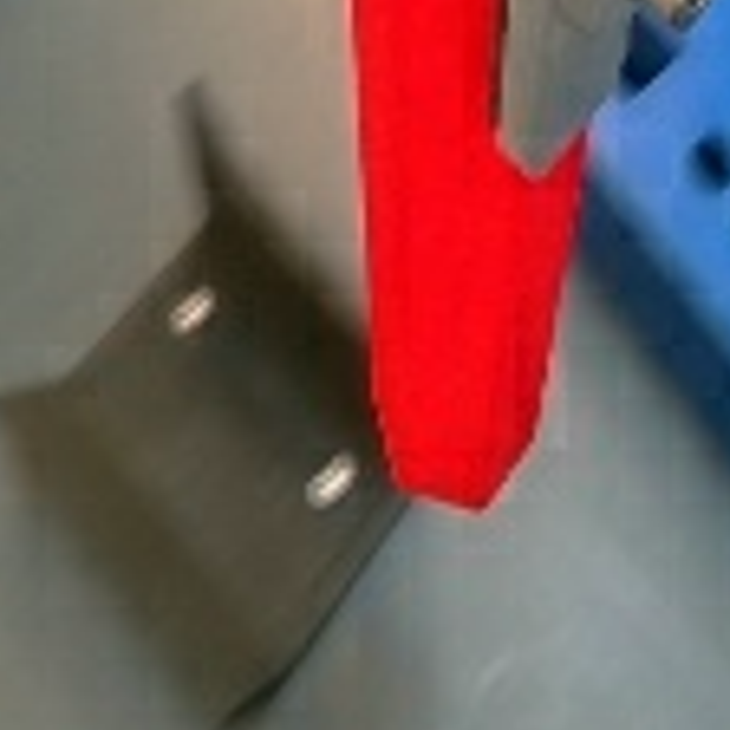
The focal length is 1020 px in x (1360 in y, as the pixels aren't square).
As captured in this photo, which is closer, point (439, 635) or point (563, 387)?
point (439, 635)

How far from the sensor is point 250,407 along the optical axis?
15.45 inches

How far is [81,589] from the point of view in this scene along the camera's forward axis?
14.85 inches

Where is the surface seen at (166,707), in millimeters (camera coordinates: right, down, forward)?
(-68, 87, 365)

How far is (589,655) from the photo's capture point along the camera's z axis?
14.61 inches

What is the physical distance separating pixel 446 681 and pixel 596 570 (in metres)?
0.063

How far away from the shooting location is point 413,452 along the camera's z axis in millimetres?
211

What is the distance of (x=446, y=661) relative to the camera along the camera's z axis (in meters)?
0.370

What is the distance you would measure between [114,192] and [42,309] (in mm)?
48

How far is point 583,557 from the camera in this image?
1.253 feet

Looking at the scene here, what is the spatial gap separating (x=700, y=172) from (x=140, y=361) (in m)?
0.225

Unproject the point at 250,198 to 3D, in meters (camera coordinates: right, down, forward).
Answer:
(-0.041, -0.045, 0.362)

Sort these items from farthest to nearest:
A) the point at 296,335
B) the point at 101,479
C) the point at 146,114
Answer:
1. the point at 146,114
2. the point at 296,335
3. the point at 101,479

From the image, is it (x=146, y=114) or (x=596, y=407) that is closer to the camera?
(x=596, y=407)

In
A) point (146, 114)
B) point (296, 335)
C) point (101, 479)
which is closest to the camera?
point (101, 479)

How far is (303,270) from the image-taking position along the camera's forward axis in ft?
1.177

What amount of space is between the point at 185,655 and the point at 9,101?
214mm

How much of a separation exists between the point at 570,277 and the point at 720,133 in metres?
0.074

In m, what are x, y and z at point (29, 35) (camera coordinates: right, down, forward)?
(-0.153, -0.112, 0.455)

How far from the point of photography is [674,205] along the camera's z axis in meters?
0.372

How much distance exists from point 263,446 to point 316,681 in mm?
66

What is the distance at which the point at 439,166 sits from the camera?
15.1 centimetres
